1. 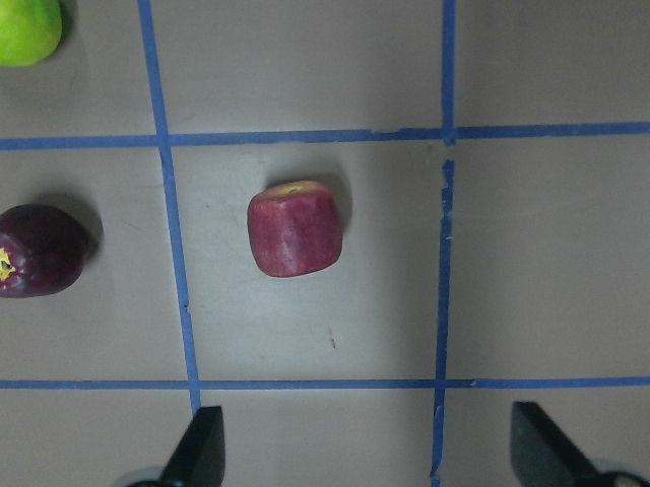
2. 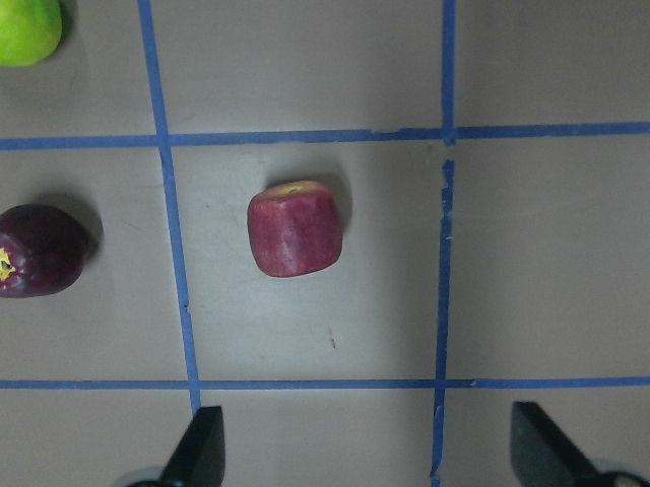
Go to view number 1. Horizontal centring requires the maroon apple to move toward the right.
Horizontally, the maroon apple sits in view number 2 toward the left.
